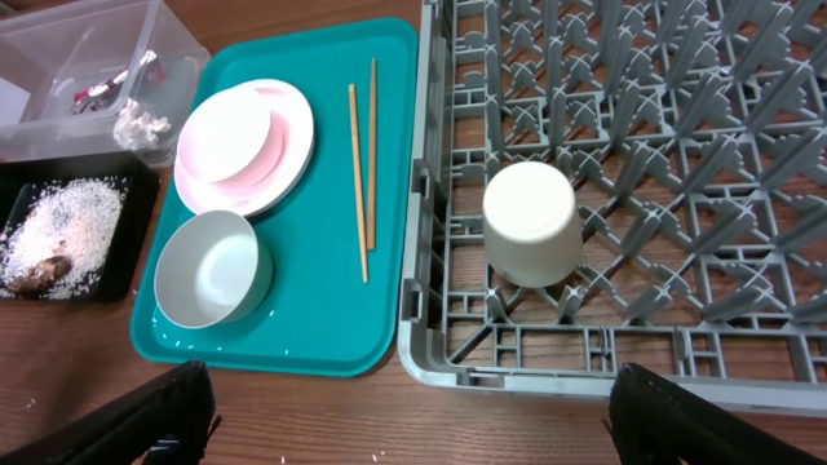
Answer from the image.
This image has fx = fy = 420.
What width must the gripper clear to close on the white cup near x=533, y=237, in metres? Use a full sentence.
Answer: The true width of the white cup near x=533, y=237 is 0.059 m.
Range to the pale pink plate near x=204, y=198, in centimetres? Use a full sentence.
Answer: The pale pink plate near x=204, y=198 lies at roughly 48.4 cm from the camera.
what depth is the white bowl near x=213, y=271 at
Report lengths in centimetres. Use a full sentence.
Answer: The white bowl near x=213, y=271 appears at a camera distance of 45.7 cm.
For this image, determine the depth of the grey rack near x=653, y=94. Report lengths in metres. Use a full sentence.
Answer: The camera is separated from the grey rack near x=653, y=94 by 0.376 m.
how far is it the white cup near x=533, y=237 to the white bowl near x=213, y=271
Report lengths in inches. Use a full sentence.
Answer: As the crow flies, the white cup near x=533, y=237 to the white bowl near x=213, y=271 is 14.0 in.
